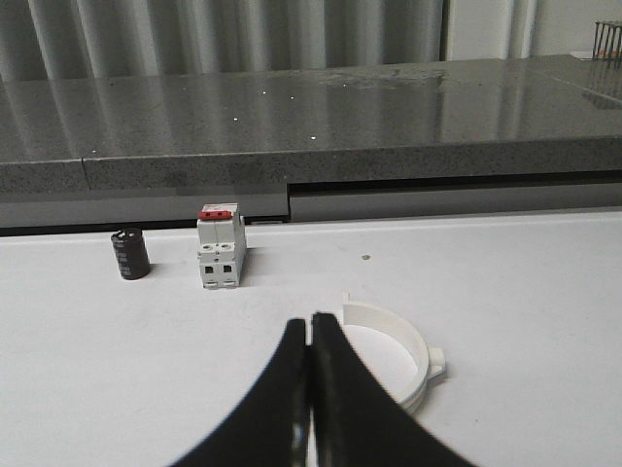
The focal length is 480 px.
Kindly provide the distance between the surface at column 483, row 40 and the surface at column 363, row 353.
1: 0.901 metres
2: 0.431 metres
1
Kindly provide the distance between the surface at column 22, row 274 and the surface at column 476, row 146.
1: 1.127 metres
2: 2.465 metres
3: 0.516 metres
3
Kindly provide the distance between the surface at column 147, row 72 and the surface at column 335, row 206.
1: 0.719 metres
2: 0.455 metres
1
